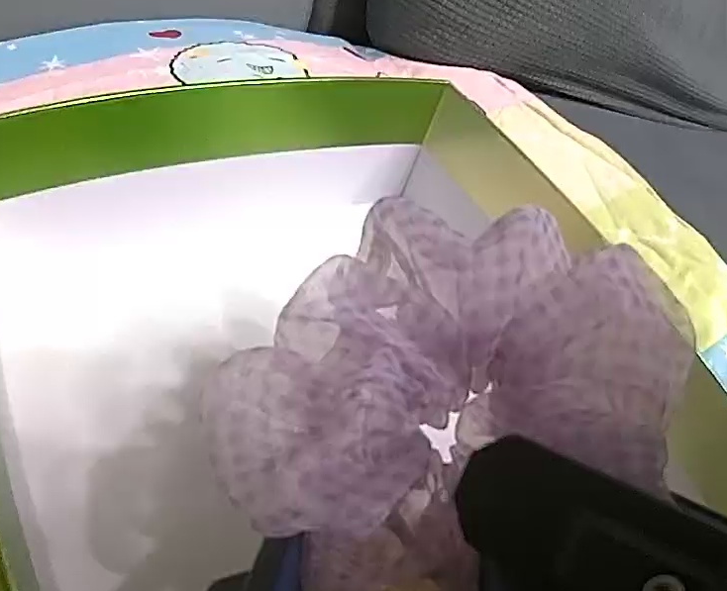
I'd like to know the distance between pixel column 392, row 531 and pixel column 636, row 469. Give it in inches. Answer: 1.8
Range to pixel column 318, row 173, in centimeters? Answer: 25.7
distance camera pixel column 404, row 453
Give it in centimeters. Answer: 9.8
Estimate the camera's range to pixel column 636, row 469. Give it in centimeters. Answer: 9.7
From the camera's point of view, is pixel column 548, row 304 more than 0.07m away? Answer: Yes
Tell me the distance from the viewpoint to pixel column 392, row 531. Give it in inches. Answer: 3.8
